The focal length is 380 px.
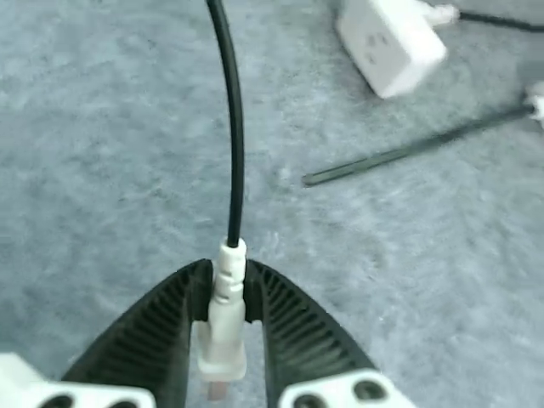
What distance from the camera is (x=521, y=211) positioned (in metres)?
0.205

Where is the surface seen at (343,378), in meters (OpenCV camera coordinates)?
(0.016, 0.036, 0.079)

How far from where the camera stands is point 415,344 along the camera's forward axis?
0.179 meters

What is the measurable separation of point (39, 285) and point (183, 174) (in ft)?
0.260

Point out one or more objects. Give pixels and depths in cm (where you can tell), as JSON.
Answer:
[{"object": "loose black cable", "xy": [416, 147]}, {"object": "outlet block", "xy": [391, 43]}, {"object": "white two-prong plug", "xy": [223, 326], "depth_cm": 11.8}]

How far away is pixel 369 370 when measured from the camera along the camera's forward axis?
0.267ft

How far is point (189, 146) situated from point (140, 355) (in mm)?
126

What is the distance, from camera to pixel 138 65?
0.206 metres

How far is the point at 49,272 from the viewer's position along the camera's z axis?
171 mm

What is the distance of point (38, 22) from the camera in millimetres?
206

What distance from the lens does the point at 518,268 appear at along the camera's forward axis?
0.195m

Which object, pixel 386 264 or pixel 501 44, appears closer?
pixel 386 264

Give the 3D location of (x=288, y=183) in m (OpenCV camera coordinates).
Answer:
(0.012, -0.009, 0.195)

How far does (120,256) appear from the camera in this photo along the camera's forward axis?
17.5 centimetres

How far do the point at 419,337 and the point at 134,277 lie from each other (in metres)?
0.133

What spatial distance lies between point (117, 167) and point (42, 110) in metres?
0.048
